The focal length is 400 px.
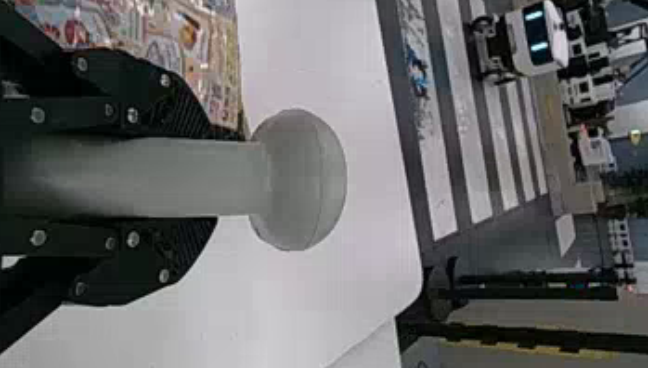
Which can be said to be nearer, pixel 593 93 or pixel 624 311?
pixel 624 311

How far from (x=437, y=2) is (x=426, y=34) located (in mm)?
478

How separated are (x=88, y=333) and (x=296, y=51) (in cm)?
33.0

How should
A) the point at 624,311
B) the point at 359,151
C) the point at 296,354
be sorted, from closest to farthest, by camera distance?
the point at 296,354, the point at 359,151, the point at 624,311

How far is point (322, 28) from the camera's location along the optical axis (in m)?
0.49

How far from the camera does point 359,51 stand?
55.4cm

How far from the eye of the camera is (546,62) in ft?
11.29

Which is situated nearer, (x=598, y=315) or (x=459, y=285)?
(x=598, y=315)

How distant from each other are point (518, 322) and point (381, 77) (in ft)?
6.88

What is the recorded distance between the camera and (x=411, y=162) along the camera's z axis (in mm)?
2339

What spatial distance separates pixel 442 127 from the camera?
280.6 cm

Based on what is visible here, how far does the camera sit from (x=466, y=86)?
3.37 metres

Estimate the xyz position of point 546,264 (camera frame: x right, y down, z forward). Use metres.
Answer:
(2.795, 1.014, 4.944)

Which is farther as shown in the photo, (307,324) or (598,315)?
(598,315)

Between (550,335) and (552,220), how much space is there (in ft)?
16.84

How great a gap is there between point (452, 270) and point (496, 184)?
1.46 metres

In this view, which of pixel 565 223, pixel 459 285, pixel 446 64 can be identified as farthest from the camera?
pixel 565 223

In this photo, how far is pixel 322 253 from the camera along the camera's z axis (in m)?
0.43

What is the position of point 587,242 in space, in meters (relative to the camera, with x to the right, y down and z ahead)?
(5.950, 1.323, 8.833)

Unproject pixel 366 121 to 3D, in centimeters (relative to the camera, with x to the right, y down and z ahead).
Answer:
(5.8, -8.4, 54.2)

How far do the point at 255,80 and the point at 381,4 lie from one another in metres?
2.18

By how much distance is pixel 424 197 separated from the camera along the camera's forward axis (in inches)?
94.88

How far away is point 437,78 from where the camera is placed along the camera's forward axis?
9.332 ft
